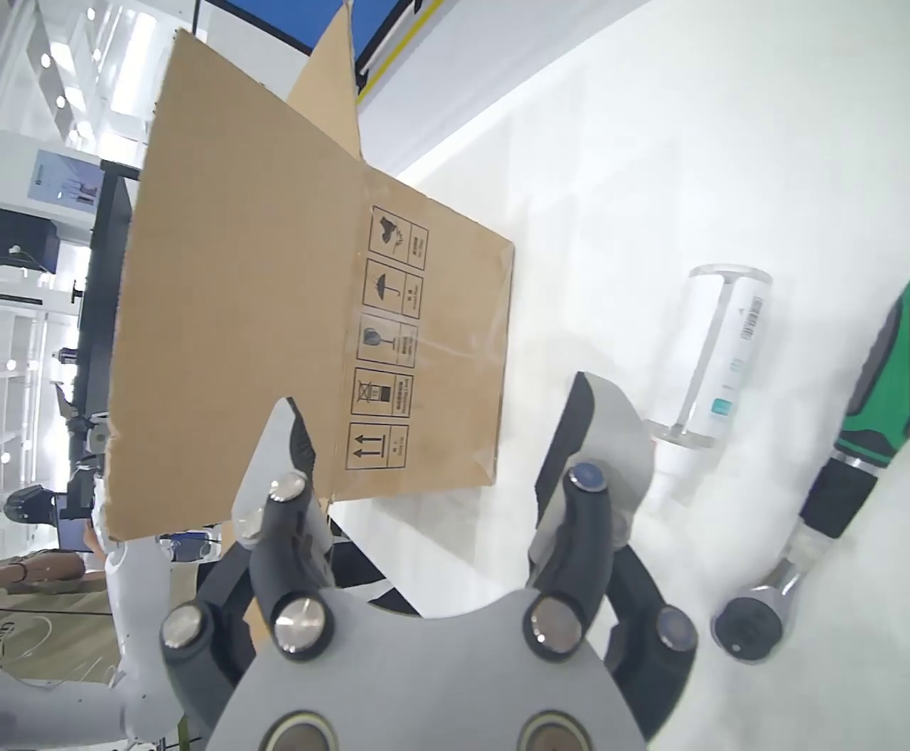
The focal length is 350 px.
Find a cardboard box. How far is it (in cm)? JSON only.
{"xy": [279, 267], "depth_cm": 20.9}
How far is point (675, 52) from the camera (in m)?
0.23
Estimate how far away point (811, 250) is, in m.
0.17
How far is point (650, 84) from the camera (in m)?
0.24
